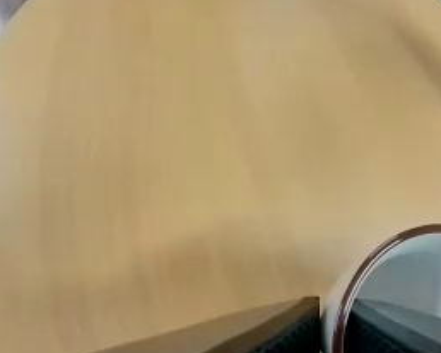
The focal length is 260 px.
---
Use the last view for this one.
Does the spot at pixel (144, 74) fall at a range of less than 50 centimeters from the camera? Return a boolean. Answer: true
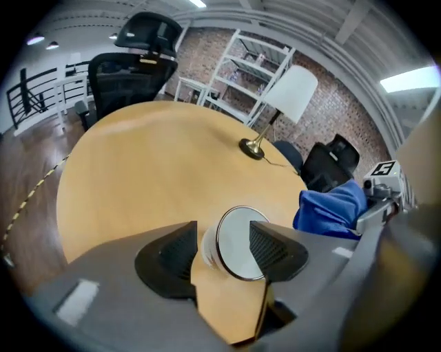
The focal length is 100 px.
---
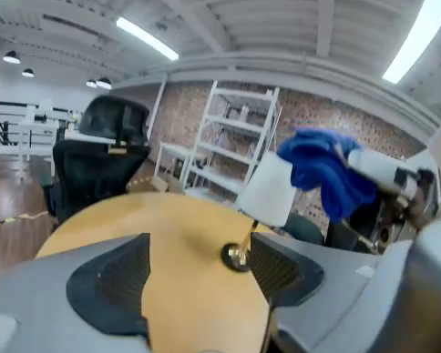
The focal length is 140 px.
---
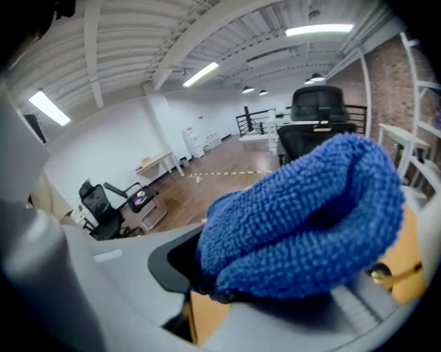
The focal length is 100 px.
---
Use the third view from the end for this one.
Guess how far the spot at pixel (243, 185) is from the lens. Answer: approximately 29.4 centimeters
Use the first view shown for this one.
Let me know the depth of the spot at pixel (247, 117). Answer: approximately 19.5 centimeters
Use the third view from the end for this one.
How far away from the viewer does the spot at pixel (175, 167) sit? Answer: approximately 23.2 centimeters
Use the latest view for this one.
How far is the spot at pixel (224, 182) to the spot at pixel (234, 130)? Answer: approximately 449.6 centimeters
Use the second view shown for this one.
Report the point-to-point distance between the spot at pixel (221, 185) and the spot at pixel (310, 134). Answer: approximately 240.6 centimeters
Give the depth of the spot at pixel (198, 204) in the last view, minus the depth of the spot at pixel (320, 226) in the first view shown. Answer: 150.2 centimeters
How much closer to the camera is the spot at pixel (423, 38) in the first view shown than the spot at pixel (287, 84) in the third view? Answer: 168.0 centimeters
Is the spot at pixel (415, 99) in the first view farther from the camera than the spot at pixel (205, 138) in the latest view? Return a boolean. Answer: false
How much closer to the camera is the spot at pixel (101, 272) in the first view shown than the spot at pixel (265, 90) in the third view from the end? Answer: 109.4 centimeters
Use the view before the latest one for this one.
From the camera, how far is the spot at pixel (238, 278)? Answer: approximately 39.6 centimeters
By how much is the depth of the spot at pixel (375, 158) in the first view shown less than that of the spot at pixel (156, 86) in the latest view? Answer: 187.1 centimeters
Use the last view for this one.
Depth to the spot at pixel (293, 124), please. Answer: approximately 49.8 centimeters
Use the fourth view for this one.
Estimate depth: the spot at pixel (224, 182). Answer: approximately 199.7 centimeters
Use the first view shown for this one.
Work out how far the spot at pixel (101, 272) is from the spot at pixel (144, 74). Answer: approximately 14.0 centimeters
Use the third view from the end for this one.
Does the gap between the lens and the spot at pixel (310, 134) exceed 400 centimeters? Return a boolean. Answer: false
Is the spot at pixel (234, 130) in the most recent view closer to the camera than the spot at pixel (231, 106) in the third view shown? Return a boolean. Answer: false
